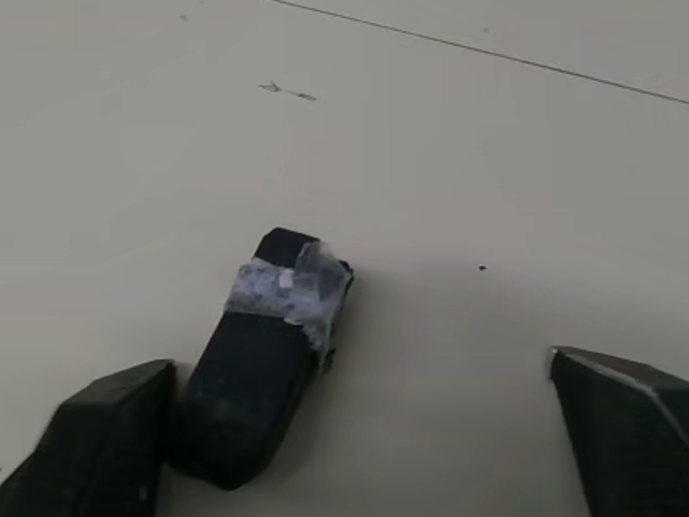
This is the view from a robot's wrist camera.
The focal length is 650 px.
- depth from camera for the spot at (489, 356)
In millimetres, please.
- The spot at (489, 356) sits about 106 millimetres away.
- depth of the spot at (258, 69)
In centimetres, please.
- Around 13.8 centimetres.
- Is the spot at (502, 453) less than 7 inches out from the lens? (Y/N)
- Y
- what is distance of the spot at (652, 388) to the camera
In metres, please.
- Roughly 0.076 metres from the viewpoint.
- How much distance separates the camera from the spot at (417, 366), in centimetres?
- 10.5 centimetres from the camera.
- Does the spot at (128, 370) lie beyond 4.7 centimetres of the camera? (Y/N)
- Y
